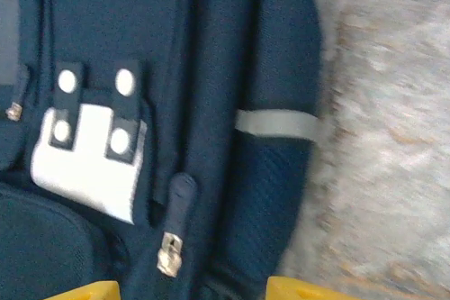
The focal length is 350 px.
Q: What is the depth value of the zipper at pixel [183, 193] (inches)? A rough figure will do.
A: 7 in
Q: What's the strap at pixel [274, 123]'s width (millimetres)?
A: 12 mm
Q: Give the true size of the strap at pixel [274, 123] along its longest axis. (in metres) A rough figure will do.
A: 0.04 m
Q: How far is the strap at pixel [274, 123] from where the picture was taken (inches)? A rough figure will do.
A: 6 in
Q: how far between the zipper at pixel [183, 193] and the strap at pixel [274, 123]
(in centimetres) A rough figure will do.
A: 5 cm
